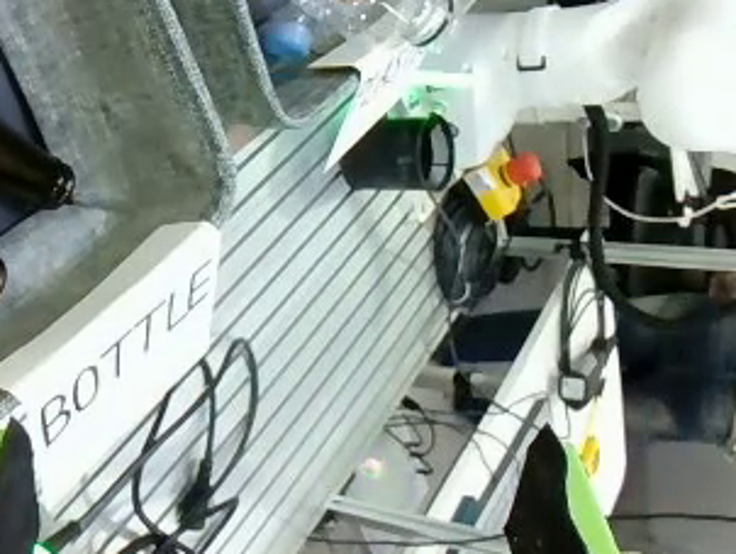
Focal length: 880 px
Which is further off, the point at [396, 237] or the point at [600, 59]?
The point at [396, 237] is further.

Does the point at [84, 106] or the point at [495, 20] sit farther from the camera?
The point at [495, 20] lies farther out.

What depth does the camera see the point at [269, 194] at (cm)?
About 83.5 cm from the camera.

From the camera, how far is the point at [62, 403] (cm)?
That's 36.3 cm.

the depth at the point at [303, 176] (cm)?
Somewhere near 88.7 cm.

